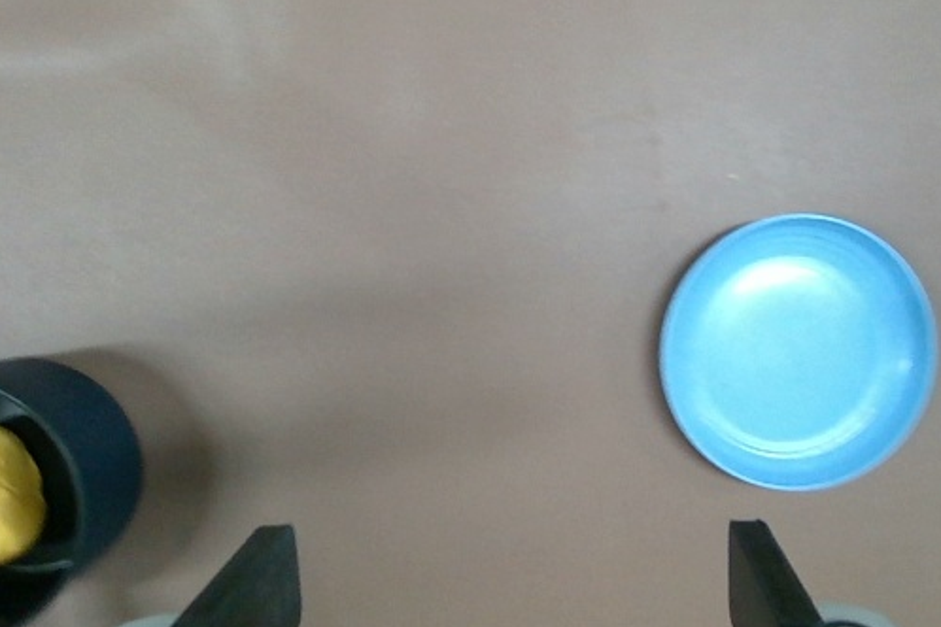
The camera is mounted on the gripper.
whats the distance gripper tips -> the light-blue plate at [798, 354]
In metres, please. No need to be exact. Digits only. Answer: 0.41
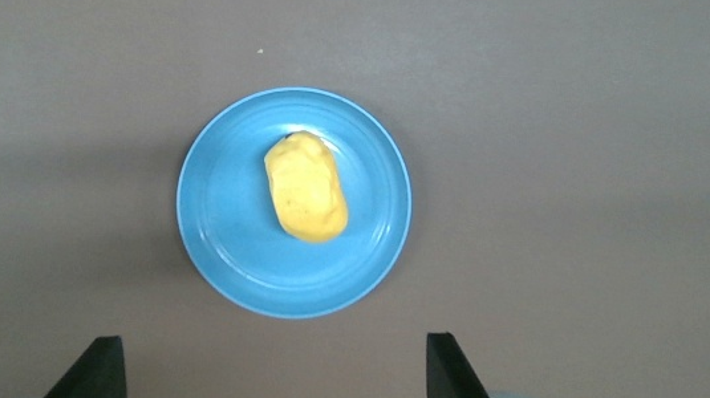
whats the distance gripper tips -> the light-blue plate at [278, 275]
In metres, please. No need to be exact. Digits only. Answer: 0.29
